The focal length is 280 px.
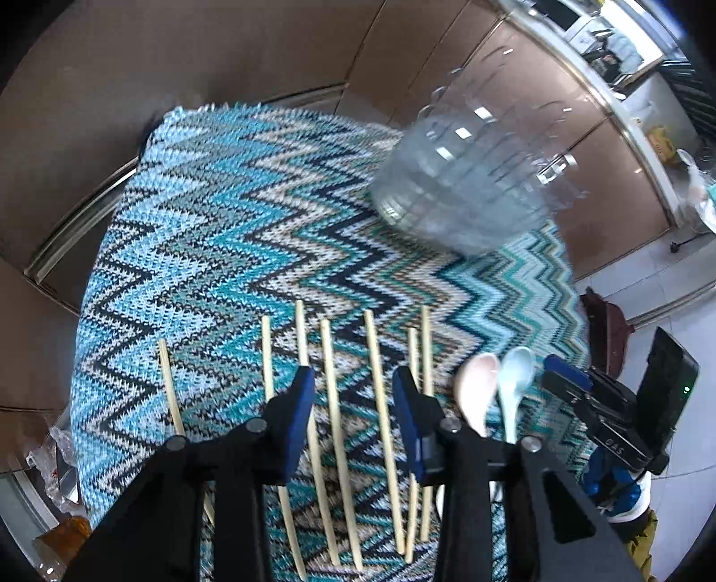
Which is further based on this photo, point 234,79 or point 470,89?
point 234,79

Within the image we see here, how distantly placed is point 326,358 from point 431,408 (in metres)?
0.097

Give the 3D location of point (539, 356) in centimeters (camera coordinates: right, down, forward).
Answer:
(20.4, 6.0, 25.0)

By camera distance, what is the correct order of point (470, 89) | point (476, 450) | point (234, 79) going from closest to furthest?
point (476, 450) < point (470, 89) < point (234, 79)

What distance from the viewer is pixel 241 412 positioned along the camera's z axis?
0.147 m

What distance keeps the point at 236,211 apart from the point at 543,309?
34.2 cm

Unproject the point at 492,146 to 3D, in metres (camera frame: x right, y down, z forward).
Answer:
(0.091, -0.103, 0.145)

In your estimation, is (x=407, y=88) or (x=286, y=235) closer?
(x=286, y=235)

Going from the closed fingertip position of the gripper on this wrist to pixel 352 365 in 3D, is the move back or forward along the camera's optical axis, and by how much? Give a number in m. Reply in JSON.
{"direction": "forward", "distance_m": 0.050}

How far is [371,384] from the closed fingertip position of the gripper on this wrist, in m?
0.056

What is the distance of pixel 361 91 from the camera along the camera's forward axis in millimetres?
439

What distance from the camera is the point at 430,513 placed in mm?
158

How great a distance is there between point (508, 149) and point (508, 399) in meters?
0.208

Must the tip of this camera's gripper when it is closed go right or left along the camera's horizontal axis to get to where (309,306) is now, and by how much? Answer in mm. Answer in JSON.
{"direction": "left", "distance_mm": 30}

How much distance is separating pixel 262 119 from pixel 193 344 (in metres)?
0.225

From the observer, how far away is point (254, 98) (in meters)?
0.274

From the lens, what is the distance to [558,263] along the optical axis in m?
0.335

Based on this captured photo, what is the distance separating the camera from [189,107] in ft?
0.680

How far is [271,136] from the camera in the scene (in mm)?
221

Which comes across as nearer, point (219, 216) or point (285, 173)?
point (219, 216)

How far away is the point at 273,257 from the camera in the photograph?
0.186m

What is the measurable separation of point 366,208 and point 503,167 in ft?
0.391

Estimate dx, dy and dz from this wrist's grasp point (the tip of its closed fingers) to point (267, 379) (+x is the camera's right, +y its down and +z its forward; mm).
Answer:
(-53, 13, 27)

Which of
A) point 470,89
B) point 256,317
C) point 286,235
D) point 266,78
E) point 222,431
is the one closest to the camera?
point 470,89

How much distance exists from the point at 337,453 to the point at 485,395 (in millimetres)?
127

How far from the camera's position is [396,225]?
0.730ft

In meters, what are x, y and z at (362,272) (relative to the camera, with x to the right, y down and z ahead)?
(0.006, -0.021, 0.206)
